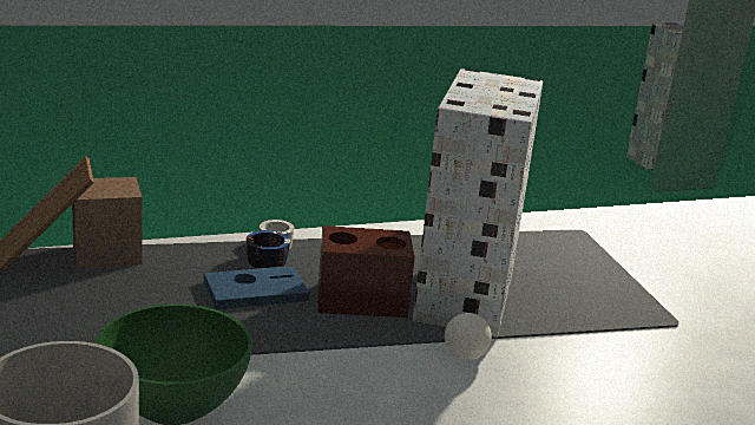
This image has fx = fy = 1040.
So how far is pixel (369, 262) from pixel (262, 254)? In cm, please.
12.6
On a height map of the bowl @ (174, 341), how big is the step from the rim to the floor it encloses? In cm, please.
5.1
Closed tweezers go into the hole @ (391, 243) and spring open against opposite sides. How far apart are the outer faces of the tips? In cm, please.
2.7
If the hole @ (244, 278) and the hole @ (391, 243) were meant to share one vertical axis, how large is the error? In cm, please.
12.8
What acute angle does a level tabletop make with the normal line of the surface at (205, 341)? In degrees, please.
26
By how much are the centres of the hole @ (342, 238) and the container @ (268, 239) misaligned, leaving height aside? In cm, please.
9.4
